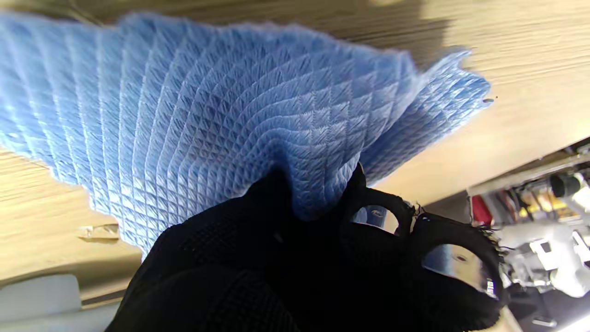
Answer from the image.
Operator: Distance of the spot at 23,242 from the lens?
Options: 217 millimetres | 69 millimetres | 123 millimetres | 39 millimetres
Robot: 123 millimetres
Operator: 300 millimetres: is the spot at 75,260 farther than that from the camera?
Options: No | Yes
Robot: No
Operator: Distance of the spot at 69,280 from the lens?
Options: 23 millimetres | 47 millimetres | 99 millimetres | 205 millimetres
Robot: 205 millimetres
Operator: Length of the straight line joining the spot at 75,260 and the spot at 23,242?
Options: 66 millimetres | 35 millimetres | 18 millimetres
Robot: 66 millimetres
